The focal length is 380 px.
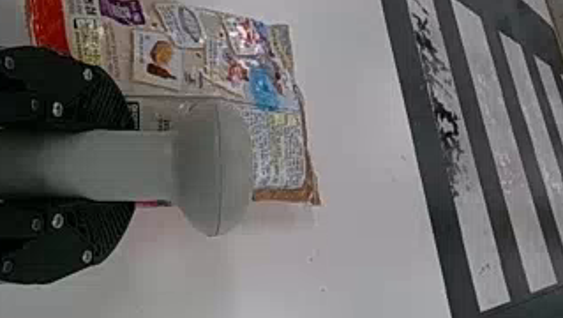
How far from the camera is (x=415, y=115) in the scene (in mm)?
2182

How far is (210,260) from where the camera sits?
281 millimetres

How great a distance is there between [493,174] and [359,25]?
2542 mm

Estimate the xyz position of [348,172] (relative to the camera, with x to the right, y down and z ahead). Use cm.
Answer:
(7.1, 1.4, 41.9)

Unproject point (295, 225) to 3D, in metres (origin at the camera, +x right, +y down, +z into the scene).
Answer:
(0.012, 0.060, 0.347)

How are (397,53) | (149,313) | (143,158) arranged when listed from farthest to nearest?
(397,53)
(149,313)
(143,158)

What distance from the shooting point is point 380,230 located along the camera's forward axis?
427 mm

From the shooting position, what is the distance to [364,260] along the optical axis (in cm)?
39.6

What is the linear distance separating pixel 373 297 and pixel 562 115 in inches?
196.45

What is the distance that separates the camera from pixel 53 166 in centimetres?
16.9

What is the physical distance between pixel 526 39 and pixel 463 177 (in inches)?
113.22

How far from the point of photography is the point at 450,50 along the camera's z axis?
9.154ft

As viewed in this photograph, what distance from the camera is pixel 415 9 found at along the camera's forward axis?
258.8 cm

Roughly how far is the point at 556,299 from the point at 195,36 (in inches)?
133.28

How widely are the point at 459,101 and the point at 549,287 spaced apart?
4.746 ft

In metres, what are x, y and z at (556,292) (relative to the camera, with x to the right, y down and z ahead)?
(1.942, 0.947, 2.827)

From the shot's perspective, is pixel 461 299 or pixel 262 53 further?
pixel 461 299

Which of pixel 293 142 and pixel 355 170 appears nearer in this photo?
pixel 293 142

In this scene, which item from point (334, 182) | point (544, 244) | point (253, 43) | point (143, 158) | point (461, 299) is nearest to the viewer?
point (143, 158)

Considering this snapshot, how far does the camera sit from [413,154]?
51.9 cm

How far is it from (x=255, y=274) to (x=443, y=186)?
2078mm

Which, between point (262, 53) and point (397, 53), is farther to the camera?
point (397, 53)

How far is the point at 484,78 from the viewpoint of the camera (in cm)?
308.8
